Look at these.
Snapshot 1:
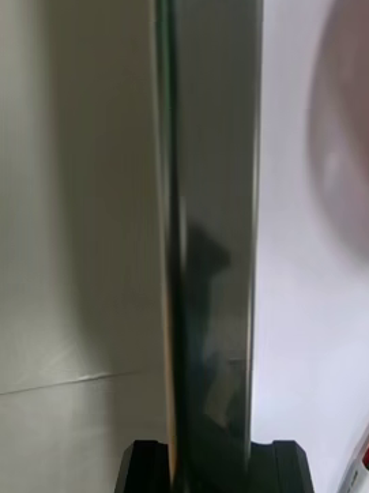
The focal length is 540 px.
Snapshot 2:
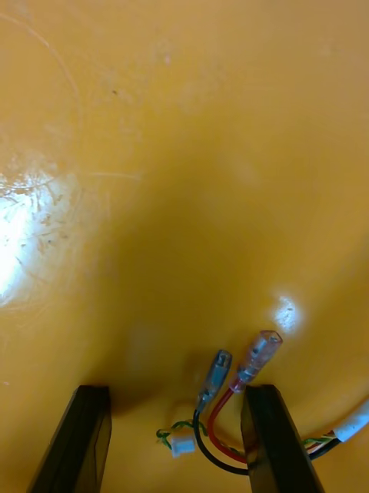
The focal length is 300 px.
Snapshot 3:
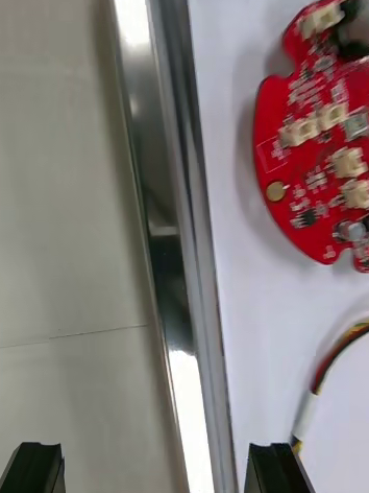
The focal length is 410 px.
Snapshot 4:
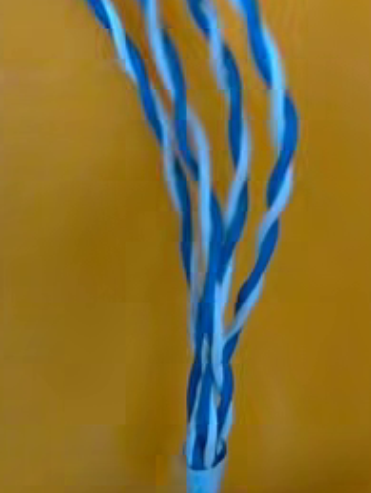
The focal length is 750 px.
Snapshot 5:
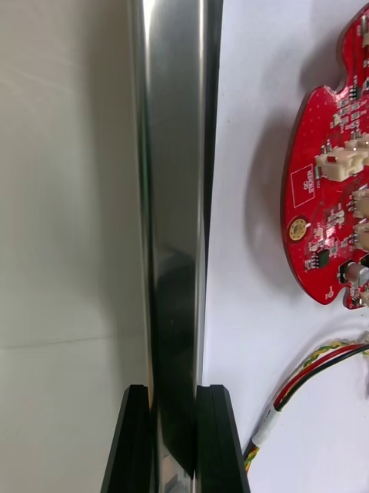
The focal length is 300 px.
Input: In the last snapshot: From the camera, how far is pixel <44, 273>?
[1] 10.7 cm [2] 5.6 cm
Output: 1
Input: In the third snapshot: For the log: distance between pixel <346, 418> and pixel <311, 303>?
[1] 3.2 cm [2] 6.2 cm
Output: 2
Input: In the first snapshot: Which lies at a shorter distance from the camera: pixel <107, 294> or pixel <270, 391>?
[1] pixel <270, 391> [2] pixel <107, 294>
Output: 2
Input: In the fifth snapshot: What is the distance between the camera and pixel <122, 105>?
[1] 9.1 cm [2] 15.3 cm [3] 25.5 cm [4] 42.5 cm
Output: 1
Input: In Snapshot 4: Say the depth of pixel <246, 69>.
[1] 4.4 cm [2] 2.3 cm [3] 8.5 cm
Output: 3
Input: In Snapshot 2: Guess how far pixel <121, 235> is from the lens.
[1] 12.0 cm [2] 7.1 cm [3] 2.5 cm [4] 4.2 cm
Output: 2
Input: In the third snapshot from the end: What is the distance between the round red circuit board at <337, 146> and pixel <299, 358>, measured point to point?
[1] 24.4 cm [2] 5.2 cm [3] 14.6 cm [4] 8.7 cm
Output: 4
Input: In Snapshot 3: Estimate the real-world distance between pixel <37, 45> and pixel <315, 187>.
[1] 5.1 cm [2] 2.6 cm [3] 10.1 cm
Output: 3
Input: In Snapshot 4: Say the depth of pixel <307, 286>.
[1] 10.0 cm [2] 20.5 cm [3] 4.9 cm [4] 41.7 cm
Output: 1
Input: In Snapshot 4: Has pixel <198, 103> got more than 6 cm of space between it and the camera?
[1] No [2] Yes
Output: 2
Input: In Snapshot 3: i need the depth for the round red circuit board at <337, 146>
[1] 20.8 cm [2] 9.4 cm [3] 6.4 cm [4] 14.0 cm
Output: 4
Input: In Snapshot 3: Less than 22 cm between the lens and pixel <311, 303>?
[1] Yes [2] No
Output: 1
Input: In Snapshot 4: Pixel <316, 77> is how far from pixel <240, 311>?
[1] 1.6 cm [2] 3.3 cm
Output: 2
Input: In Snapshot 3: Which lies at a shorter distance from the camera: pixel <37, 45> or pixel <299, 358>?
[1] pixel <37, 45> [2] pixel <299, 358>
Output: 1
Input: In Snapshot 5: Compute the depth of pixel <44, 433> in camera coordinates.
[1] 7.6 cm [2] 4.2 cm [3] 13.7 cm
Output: 3
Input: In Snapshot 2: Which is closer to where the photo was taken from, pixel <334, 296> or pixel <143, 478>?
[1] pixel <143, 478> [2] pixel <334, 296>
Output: 2
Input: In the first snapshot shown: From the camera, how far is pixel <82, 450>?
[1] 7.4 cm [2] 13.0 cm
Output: 2
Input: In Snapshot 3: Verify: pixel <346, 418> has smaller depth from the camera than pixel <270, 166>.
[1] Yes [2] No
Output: 2
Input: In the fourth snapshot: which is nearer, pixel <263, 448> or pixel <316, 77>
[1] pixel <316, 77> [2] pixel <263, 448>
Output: 1
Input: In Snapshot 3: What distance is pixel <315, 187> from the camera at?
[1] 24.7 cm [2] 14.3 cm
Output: 2
